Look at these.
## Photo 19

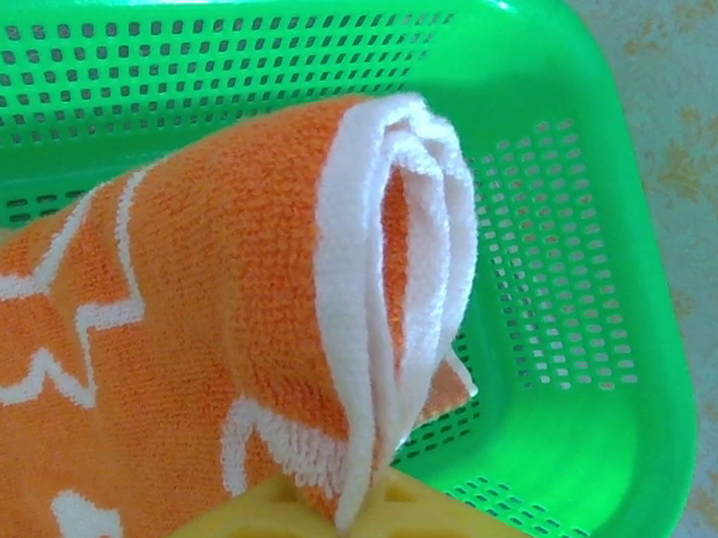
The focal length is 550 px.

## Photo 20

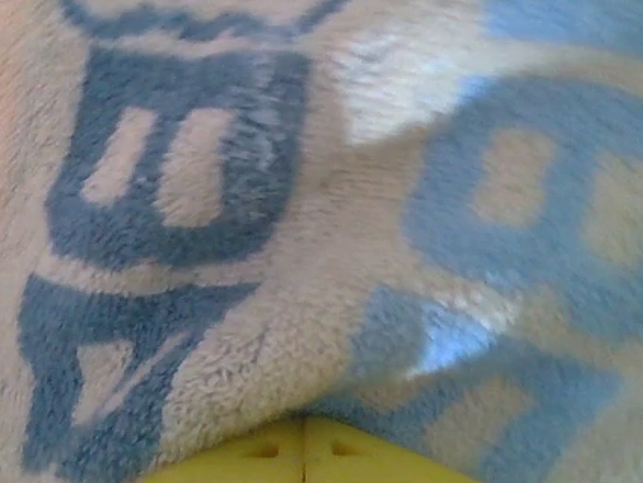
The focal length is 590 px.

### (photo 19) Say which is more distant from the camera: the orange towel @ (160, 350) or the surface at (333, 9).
The more distant is the surface at (333, 9).

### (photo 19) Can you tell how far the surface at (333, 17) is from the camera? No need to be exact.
214 mm from the camera.

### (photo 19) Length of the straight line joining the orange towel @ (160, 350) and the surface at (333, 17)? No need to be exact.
Looks like 151 mm.

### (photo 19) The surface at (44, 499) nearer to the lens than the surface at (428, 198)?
no

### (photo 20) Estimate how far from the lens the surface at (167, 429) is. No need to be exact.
That's 82 mm.

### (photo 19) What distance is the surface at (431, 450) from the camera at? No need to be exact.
296 mm or so.

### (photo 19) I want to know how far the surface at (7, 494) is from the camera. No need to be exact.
Estimated at 171 mm.

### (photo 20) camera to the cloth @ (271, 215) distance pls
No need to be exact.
Around 88 mm.

